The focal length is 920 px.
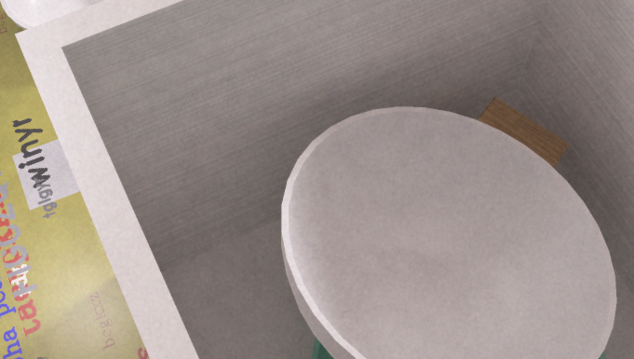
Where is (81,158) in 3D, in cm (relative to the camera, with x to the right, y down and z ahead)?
(-7.9, -0.7, 30.7)

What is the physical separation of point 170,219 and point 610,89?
0.230 m

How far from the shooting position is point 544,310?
436 millimetres

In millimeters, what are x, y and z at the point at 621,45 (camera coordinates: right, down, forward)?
(141, -62, 424)

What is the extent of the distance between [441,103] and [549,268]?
4.54 inches

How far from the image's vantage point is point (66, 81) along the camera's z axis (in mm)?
321

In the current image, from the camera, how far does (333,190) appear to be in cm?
44.3

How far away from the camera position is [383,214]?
0.463 meters

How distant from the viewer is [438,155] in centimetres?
46.0

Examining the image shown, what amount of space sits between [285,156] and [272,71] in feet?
0.261

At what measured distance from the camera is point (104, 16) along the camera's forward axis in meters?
0.334

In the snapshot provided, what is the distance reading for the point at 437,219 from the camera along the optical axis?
469mm

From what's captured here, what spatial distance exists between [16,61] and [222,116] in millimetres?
238

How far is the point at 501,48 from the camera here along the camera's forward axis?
0.488 m

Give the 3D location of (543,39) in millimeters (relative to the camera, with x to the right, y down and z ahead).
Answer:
(121, -74, 489)

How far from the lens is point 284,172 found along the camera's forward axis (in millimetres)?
490

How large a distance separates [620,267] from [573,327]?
0.112 metres
